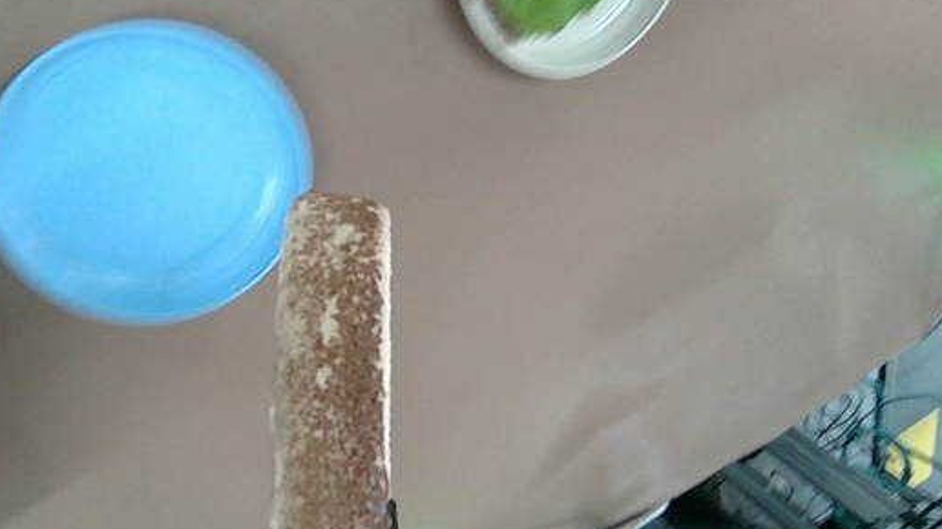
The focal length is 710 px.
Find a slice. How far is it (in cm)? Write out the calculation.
Position in the image: (329, 414)
Opposite edges: (274, 447), (387, 447)
Size in pixels = 387 − 274 = 113 px
Physical size ≈ 1.9 cm
Depth = focal length × physical size / size in pixels = 710 × 1.9 / 113 = 11.9 cm
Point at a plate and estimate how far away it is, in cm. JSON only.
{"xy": [143, 159], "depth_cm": 45.8}
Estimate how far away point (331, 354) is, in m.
0.124
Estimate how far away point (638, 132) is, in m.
0.617
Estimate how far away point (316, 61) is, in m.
0.481
